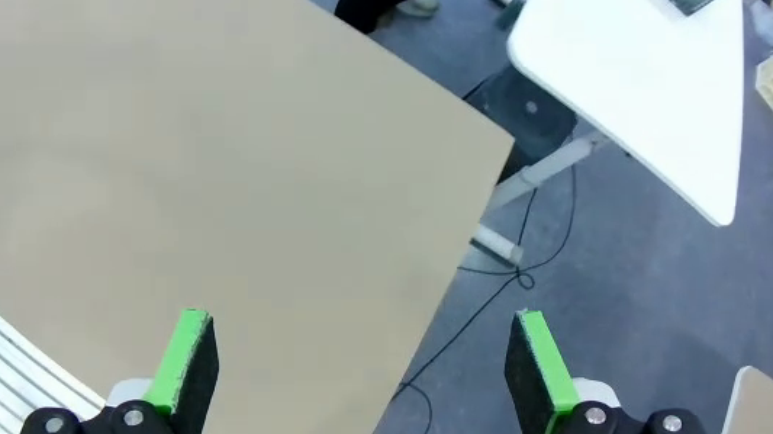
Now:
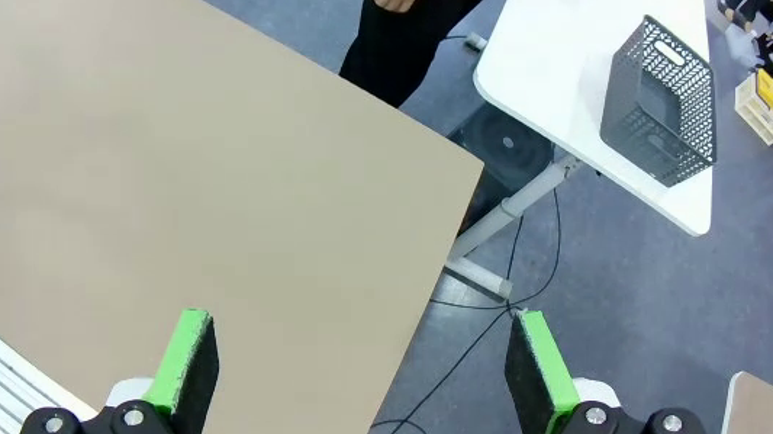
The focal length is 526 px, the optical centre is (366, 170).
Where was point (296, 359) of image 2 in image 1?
[310, 345]
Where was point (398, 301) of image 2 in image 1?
[418, 286]
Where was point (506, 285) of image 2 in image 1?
[517, 251]
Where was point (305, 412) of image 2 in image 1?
[317, 402]
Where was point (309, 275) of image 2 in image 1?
[327, 256]
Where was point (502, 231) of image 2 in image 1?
[518, 197]
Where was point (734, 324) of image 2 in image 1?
[738, 306]
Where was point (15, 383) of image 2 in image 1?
[16, 357]
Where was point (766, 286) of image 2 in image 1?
[772, 271]
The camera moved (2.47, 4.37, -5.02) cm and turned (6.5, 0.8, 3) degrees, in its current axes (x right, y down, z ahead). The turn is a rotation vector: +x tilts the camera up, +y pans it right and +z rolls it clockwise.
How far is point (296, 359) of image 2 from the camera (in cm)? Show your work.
Same point in image 1: (310, 345)
Lens distortion: too large to triangulate
Depth ~ 62.0 cm
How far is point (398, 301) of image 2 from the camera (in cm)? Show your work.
Same point in image 1: (418, 286)
Lens distortion: small
Corrected for the turn = (418, 286) rotated by (-6.5, -0.8, -3) degrees = (420, 347)
Disparity in y = 347 - 301 = 46 px
Pixels from centre = 347 - 170 = 177 px
Depth = (focal length * move down - pixels from centre * move ahead) / disparity = (526 * 4.37 - 177 * (-5.02)) / 46 = (2298.62 - (-888.54)) / 46 = 3187.16 / 46 = 69.3 cm
